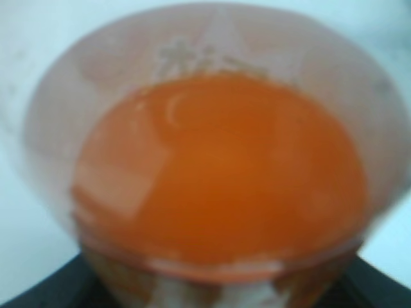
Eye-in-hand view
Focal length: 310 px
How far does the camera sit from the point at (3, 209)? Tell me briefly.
0.219 metres from the camera.

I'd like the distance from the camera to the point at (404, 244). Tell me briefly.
0.197 metres from the camera.

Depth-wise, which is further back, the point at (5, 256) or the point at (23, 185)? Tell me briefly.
The point at (23, 185), by depth.

